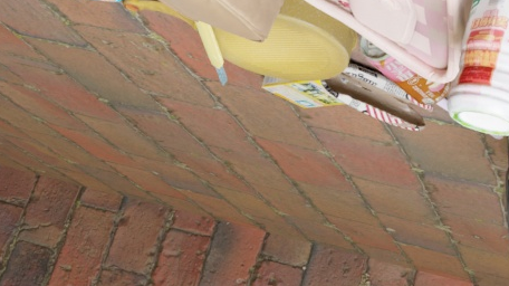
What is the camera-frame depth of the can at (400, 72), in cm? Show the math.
Edge pixels: (358, 47), (444, 96)
True size across the line of sight ≈ 12.2 cm
Size in pixels = √((444 - 358)² + (96 - 47)²) = 99 px
Focal length ≈ 1020 px
Depth = focal length · true size / size in pixels = 1020 · 12.2 / 99 = 125.7 cm
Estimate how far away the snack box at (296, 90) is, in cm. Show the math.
Edge pixels: (265, 90), (335, 96)
True size across the line of sight ≈ 10.5 cm
Size in pixels = √((335 - 265)² + (96 - 90)²) = 70 px
Depth = focal length · true size / size in pixels = 1020 · 10.5 / 70 = 153.0 cm
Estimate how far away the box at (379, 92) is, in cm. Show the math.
Edge pixels: (324, 80), (424, 127)
True size across the line of sight ≈ 15.2 cm
Size in pixels = √((424 - 324)² + (127 - 80)²) = 110 px
Depth = focal length · true size / size in pixels = 1020 · 15.2 / 110 = 140.9 cm
